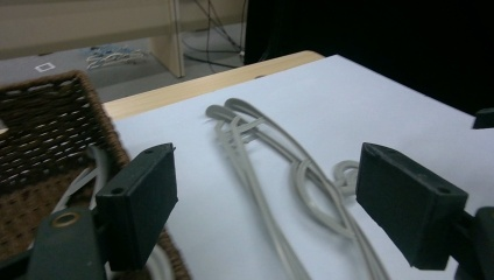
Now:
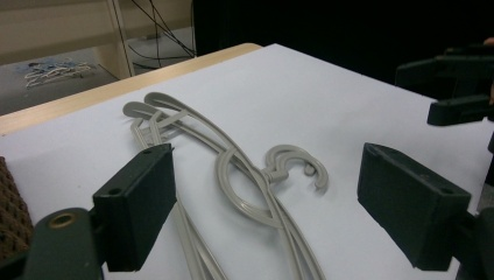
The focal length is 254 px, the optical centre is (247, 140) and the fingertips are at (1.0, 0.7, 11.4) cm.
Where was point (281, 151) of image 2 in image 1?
[348, 166]
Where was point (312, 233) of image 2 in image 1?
[382, 248]
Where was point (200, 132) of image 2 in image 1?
[274, 139]
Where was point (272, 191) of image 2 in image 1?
[344, 204]
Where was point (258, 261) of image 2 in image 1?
[333, 265]
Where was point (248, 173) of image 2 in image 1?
[321, 185]
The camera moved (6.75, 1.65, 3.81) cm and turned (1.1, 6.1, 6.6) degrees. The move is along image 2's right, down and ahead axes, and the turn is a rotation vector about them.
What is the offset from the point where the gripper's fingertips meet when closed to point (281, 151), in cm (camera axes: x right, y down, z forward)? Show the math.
In image 1: (348, 166)
Lens distortion: small
Corrected for the turn = (348, 166) rotated by (-1.1, -6.1, -6.6) degrees = (321, 160)
Shift in x = 321 - 281 = 40 px
Pixels from centre = 321 - 247 = 74 px
Depth = (focal length · move right - pixels from centre · move ahead) / shift = (254 · 6.75 - 74 · 3.81) / 40 = (1714.5 - 281.94) / 40 = 1432.56 / 40 = 35.8 cm
Right of the camera = (x - centre x) · depth / focal length = (281 - 247) · 35.8 / 254 = 4.8 cm
Down from the camera = (y - centre y) · depth / focal length = (151 - 140) · 35.8 / 254 = 1.6 cm
From the fingertips = (right, down, depth) - fingertips = (4.8, 1.6, 35.8) - (1.0, 0.7, 11.4) = (3.8, 0.9, 24.4) cm
Between the fingers? no
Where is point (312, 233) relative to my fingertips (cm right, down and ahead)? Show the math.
In image 1: (382, 248)
Lens distortion: small
Corrected for the turn = (382, 248) rotated by (-1.1, -6.1, -6.6) degrees = (361, 234)
Shift in x = 361 - 312 = 49 px
Pixels from centre = 361 - 247 = 114 px
Depth = (focal length · move right - pixels from centre · move ahead) / shift = (254 · 6.75 - 114 · 3.81) / 49 = (1714.5 - 434.34) / 49 = 1280.16 / 49 = 26.1 cm
Right of the camera ≈ 6.8 cm
Down from the camera ≈ 9.7 cm
From the fingertips = (right, down, depth) - fingertips = (6.8, 9.7, 26.1) - (1.0, 0.7, 11.4) = (5.8, 9.0, 14.7) cm
Between the fingers? no
